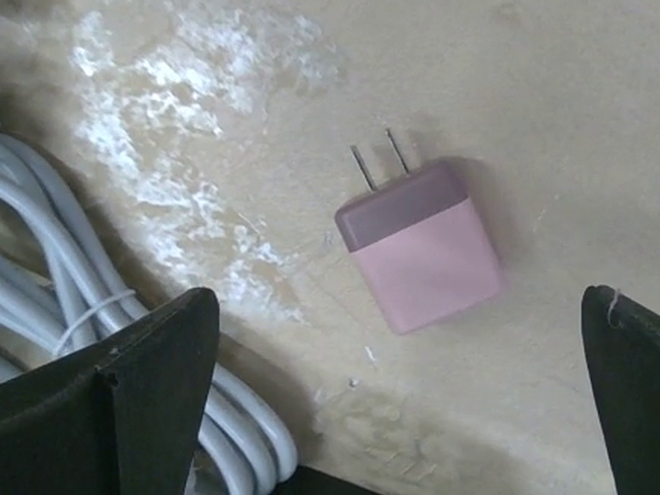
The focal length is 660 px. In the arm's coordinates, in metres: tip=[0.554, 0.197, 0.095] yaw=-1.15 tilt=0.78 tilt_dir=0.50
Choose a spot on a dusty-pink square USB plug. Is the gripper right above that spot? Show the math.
Dusty-pink square USB plug: at (414, 230)
Spot straight below the gripper: (414, 256)
Gap right in the image ≈ 0.000 m
Gap up in the image ≈ 0.008 m
Image right, in the arm's axes = (cos(yaw), sin(yaw)) = (cos(-1.15), sin(-1.15)) = (0.408, -0.913)
Image up, in the arm's axes = (-sin(yaw), cos(yaw)) = (0.913, 0.408)
Move = gap right · image right + gap up · image up = 0.000 · (0.408, -0.913) + 0.008 · (0.913, 0.408) = (0.007, 0.003) m
New position = tip + move = (0.554, 0.197) + (0.007, 0.003) = (0.561, 0.200) m
Length of the move = √(0.007² + 0.003²) = 0.008 m
Lined up (within 0.02 m)? 0.008 < 0.02, so yes
